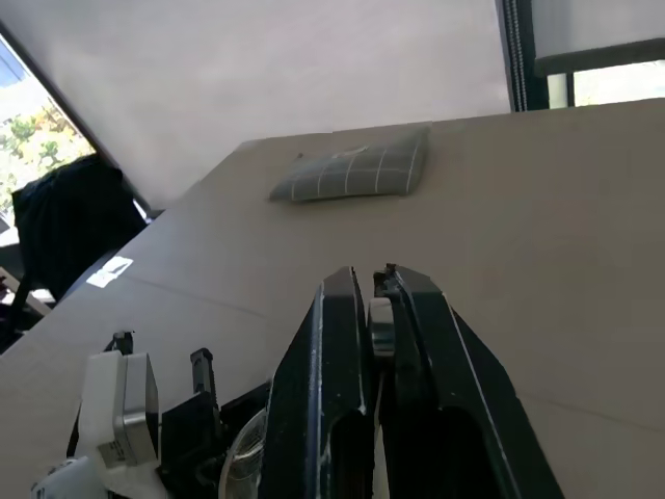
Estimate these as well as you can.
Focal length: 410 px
The camera is separated from the point at (263, 142) by 84 cm.
Between the point at (176, 277) and the point at (333, 289), the nearer to the camera turns out to be the point at (333, 289).
The distance between the camera and the point at (431, 290) comes out to 8 cm.
The distance from the camera to the point at (106, 448) is 19 cm.
Looking through the camera, the point at (567, 46) is about 62 cm away.
